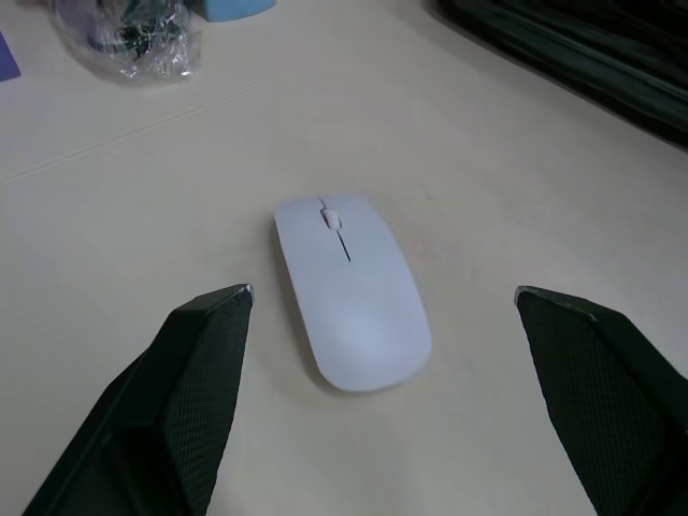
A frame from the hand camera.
> Let me know whether the surface at <83, 80> is farther from the camera than 0.7 metres. Return a boolean.
false
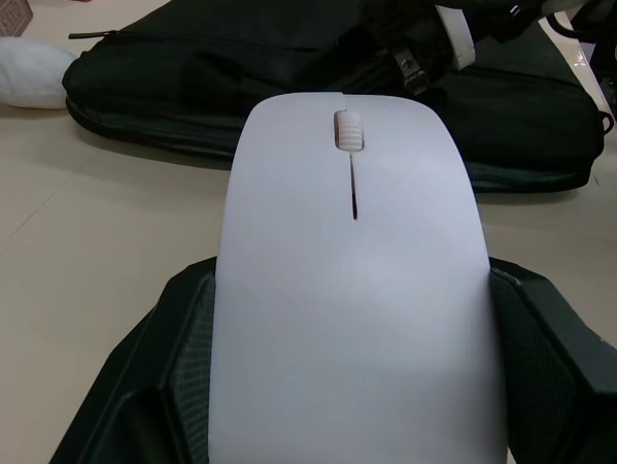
> Let me know whether the surface at <54, 119> is farther from the camera than 0.16 metres. Return a boolean.
true
